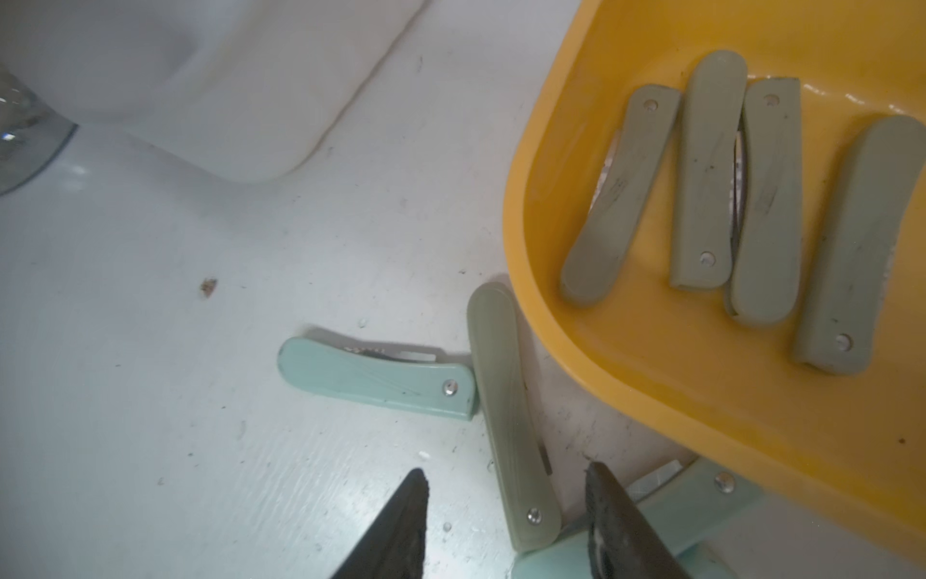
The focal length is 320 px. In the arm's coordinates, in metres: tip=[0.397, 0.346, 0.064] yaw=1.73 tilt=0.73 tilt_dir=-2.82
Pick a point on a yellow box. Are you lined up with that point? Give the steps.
Yellow box: pixel (824, 437)
Going straight down, the gripper lands at: (498, 454)
Offset right in the image ≈ 0.122 m
Offset up in the image ≈ 0.010 m
Image right, in the arm's axes = (cos(yaw), sin(yaw)) = (cos(1.73), sin(1.73)) = (-0.159, 0.987)
Image up, in the arm's axes = (-sin(yaw), cos(yaw)) = (-0.987, -0.159)
Move = offset right × image right + offset up × image up = 0.122 × (-0.159, 0.987) + 0.010 × (-0.987, -0.159) = (-0.029, 0.119) m
Goal = tip + move = (0.397, 0.346) + (-0.029, 0.119) = (0.368, 0.465) m
Length of the move = √((-0.029)² + 0.119²) = 0.122 m
Lined up (within 0.02 m)? 0.122 ≥ 0.02, so no
